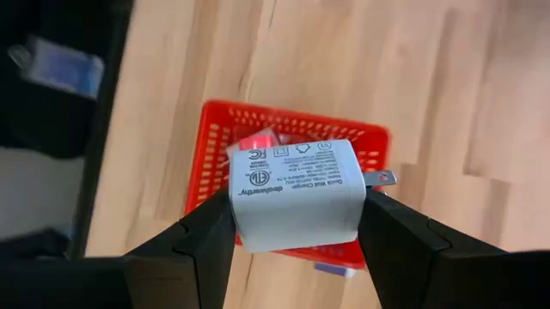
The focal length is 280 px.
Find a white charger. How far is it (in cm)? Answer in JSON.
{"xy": [298, 191], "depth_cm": 9.1}
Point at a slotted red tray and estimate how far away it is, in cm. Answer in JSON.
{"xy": [232, 119], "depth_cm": 27.0}
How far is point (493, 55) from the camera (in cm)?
26.4
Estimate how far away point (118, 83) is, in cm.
31.1
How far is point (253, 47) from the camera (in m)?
0.29
